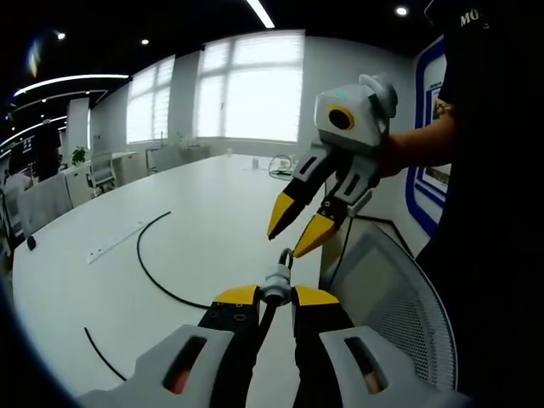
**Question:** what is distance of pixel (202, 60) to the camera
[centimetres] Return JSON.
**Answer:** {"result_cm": 229.2}

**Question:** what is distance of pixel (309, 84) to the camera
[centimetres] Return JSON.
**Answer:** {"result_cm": 200.8}

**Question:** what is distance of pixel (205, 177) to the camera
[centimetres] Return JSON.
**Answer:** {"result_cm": 112.1}

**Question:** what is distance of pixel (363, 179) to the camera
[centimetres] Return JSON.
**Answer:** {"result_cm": 16.4}

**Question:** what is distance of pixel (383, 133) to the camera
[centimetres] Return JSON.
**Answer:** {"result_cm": 14.7}

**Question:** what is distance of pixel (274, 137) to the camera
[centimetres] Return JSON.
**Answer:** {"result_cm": 252.3}

